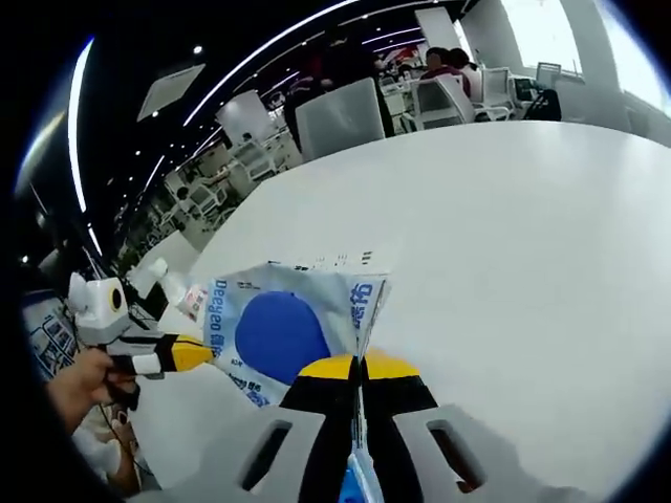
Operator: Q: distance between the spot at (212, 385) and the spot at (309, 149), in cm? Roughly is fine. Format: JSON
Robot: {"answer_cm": 101}
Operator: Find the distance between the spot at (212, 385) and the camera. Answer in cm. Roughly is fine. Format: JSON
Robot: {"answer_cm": 26}
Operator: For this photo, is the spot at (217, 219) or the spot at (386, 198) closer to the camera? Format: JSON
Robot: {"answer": "spot at (386, 198)"}
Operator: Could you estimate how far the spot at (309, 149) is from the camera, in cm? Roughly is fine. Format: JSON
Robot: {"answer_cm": 96}
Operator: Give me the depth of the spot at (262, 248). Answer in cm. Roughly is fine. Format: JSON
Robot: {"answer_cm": 49}
